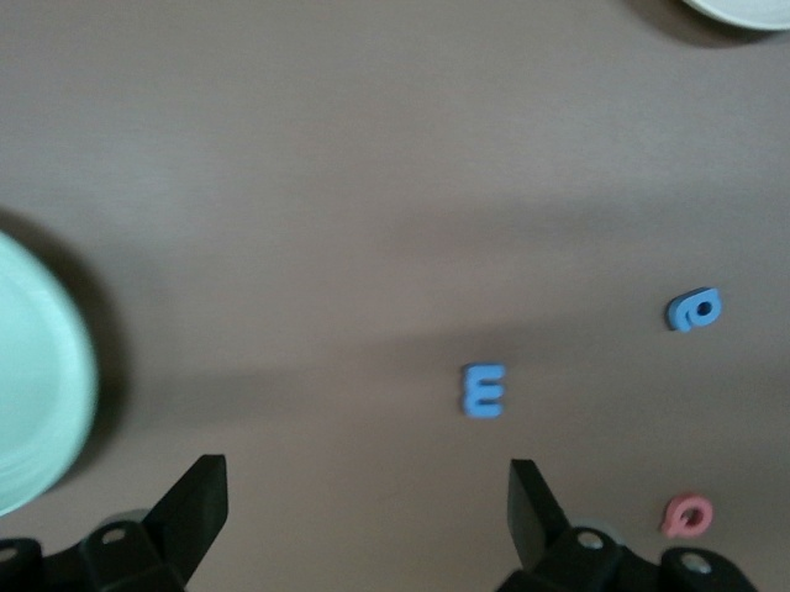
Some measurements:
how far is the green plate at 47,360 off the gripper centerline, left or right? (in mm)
It's 205 millimeters left.
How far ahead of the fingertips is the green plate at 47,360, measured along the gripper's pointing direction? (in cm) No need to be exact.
13 centimeters ahead.
